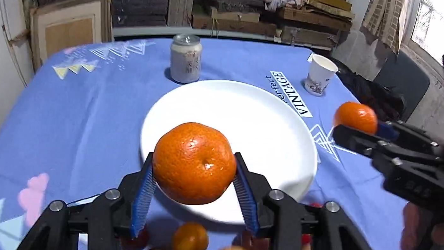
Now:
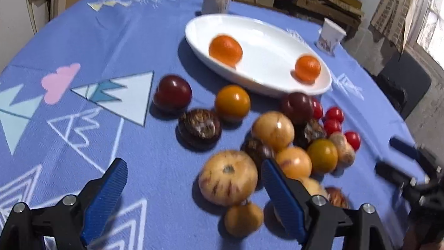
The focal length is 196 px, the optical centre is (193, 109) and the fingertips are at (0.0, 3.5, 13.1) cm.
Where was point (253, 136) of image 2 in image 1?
out of view
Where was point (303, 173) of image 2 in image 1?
out of view
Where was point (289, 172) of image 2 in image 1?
out of view
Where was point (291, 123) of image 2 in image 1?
out of view
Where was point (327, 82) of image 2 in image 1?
[313, 164]
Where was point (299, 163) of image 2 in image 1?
out of view
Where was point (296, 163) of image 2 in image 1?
out of view
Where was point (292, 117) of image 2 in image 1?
[253, 249]
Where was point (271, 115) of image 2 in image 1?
out of view
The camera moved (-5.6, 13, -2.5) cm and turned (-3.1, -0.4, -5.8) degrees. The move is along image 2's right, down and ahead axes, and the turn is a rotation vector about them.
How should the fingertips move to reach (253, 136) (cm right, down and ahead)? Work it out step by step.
Match in image 1: out of view, so can't triangulate
Estimated depth ≈ 18.0 cm
Right of the camera ≈ 5.8 cm
Down from the camera ≈ 2.6 cm
From the fingertips = (right, down, depth) − fingertips = (5.8, 2.6, 18.0) − (0.0, 3.5, 13.1) = (5.8, -0.9, 4.9) cm
Between the fingers? no
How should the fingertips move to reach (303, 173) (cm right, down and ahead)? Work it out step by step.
Match in image 1: out of view, so can't triangulate
Estimated depth ≈ 14.5 cm
Right of the camera ≈ 9.6 cm
Down from the camera ≈ 5.6 cm
From the fingertips = (right, down, depth) − fingertips = (9.6, 5.6, 14.5) − (0.0, 3.5, 13.1) = (9.6, 2.1, 1.4) cm
Between the fingers? no
